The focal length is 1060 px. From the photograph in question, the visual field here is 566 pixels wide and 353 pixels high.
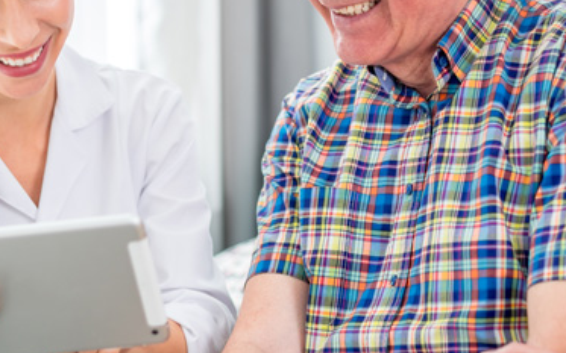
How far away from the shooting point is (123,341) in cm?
118

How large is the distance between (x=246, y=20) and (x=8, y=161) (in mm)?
2118

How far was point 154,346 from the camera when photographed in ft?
4.67

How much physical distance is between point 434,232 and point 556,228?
193mm

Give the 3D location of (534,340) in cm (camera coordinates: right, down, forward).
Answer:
(27, 18, 115)

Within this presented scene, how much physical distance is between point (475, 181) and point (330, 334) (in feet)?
0.94

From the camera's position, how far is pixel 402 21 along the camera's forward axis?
142cm

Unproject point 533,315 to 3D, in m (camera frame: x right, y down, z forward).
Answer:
(0.28, 0.16, 1.17)

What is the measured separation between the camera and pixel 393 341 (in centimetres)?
132

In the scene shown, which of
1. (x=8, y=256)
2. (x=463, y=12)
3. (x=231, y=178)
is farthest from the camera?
(x=231, y=178)

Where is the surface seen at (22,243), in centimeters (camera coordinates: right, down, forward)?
(-26, 7, 108)

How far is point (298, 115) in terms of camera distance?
155cm

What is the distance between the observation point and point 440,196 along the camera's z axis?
1.35m

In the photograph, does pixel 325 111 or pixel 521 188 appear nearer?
pixel 521 188

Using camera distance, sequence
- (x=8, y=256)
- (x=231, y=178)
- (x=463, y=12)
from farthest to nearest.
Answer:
1. (x=231, y=178)
2. (x=463, y=12)
3. (x=8, y=256)

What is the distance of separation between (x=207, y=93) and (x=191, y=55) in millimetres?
152

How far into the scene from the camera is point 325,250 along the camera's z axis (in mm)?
1439

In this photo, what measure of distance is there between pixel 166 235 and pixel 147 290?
45 cm

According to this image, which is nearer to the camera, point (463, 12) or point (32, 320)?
point (32, 320)

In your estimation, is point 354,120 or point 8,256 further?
point 354,120

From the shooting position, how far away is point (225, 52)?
12.0 feet

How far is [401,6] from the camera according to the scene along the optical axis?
142cm

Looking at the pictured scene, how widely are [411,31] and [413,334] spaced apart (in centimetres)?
41
